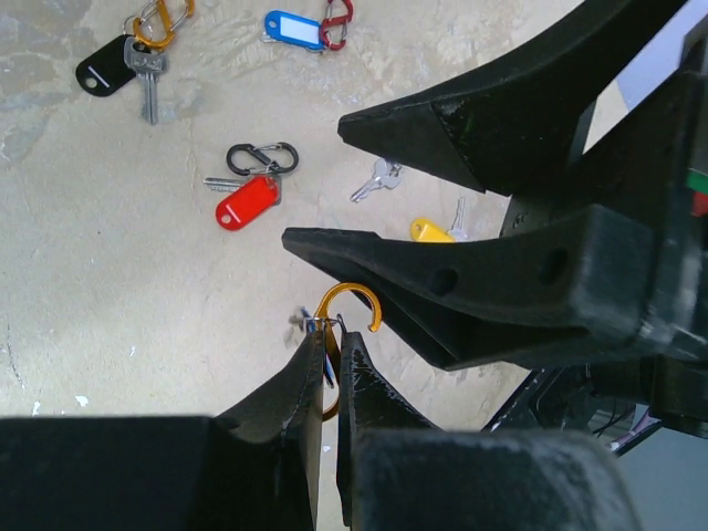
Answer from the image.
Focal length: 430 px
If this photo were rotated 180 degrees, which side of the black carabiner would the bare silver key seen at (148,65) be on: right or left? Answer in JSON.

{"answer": "right"}

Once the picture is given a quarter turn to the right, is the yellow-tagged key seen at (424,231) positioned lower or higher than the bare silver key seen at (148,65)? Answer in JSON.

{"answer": "lower"}

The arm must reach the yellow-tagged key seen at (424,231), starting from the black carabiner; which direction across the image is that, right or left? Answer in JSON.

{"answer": "right"}

